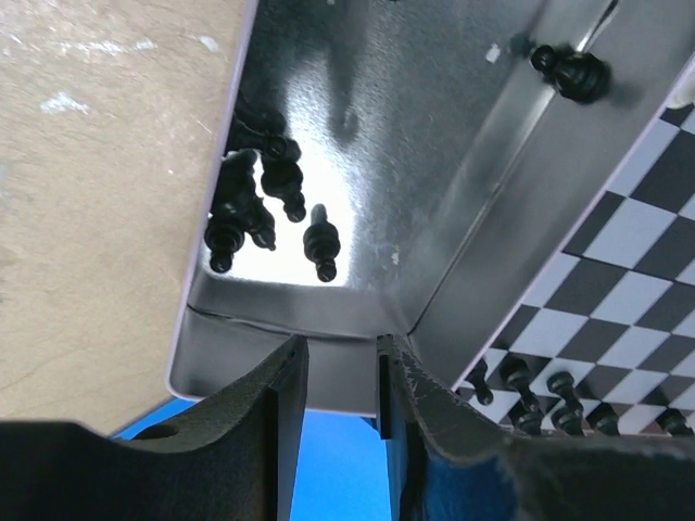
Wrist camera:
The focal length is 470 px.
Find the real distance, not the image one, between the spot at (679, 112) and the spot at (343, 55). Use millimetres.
126 millimeters
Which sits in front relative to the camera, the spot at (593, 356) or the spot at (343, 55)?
the spot at (343, 55)
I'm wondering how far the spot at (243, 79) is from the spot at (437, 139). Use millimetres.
73 millimeters
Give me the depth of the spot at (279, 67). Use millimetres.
154 millimeters
